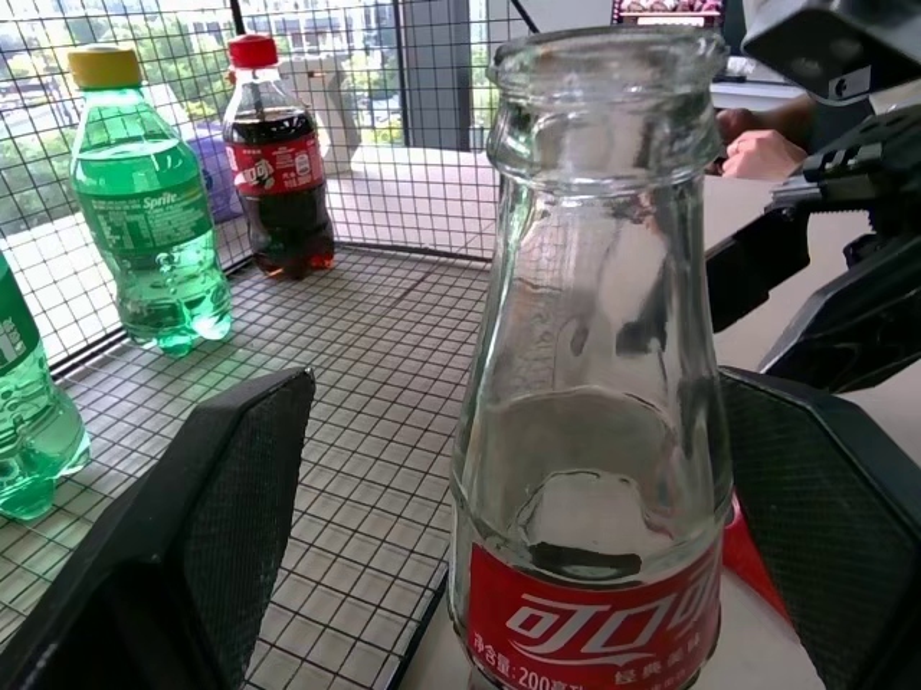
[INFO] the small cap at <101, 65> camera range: 26.6 centimeters
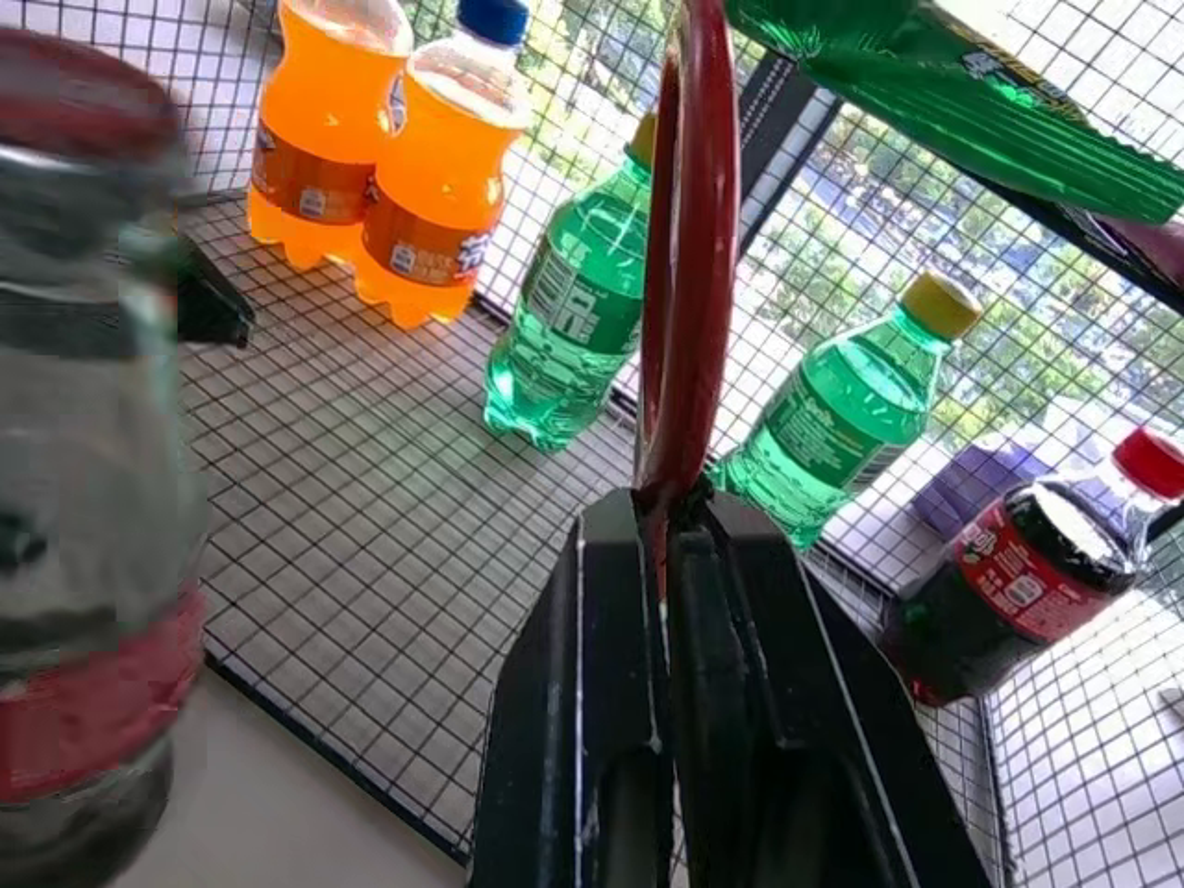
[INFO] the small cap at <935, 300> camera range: 29.4 centimeters
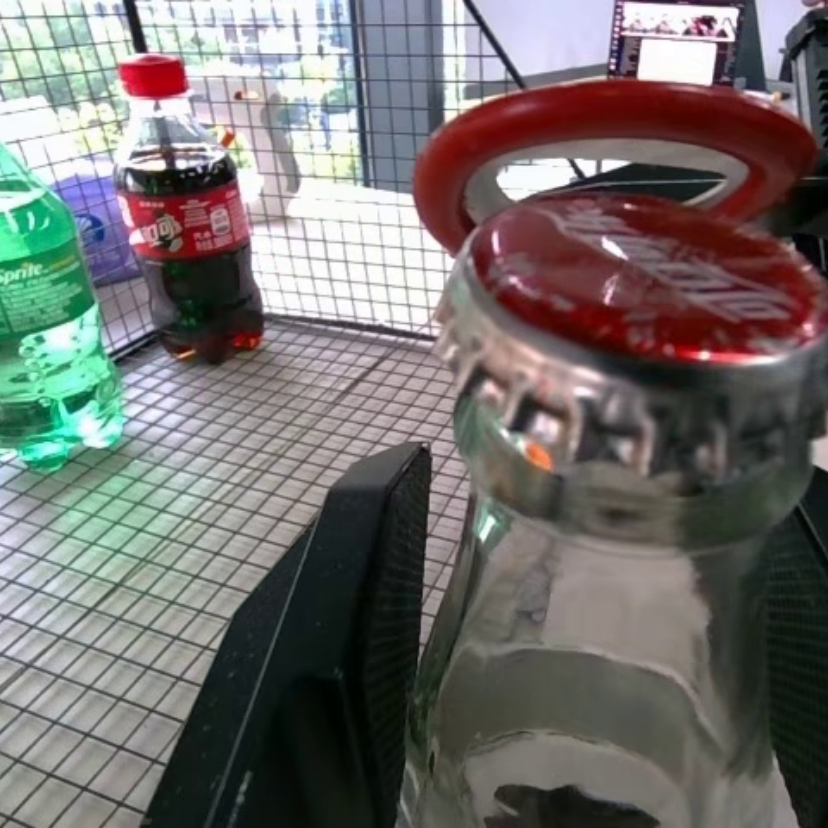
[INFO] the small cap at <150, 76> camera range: 32.1 centimeters
